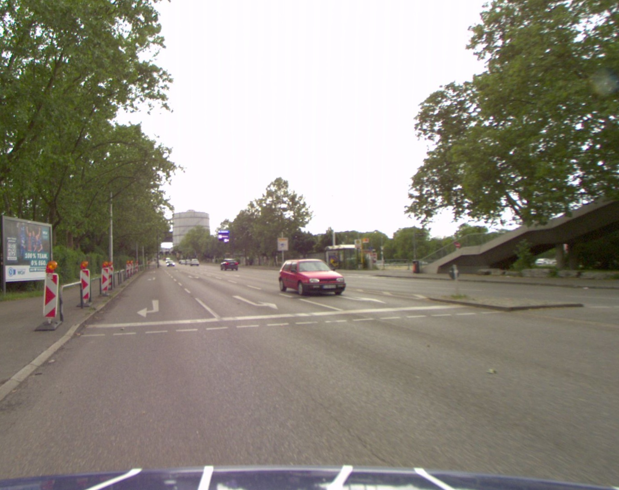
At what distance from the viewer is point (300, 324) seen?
10528 millimetres

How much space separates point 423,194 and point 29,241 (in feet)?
108

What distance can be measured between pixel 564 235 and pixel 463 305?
773 inches

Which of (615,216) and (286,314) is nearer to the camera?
(286,314)

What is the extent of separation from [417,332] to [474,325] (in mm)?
1703

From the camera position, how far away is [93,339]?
8.23 m

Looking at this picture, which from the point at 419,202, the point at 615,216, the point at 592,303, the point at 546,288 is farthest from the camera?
the point at 419,202

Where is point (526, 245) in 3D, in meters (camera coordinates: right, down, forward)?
(12.88, 0.10, 29.91)

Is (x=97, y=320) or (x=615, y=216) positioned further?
(x=615, y=216)

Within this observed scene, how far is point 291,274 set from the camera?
57.8 ft

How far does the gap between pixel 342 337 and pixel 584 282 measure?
2007cm

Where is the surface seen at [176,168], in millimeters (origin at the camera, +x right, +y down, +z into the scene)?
(-11433, -6461, 33405)

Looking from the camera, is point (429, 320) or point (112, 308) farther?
point (112, 308)

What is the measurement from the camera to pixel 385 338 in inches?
345

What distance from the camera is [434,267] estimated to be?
116 feet

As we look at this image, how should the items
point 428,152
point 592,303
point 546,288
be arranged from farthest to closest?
point 428,152, point 546,288, point 592,303

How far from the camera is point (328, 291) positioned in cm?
1700

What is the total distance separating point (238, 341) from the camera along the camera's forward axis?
27.1ft

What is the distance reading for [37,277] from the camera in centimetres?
1652

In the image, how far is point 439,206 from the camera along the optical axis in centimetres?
4200

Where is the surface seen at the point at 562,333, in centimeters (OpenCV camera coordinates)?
(486, 181, 974)

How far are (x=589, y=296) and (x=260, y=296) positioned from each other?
1220cm

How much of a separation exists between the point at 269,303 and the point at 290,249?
51.7 meters
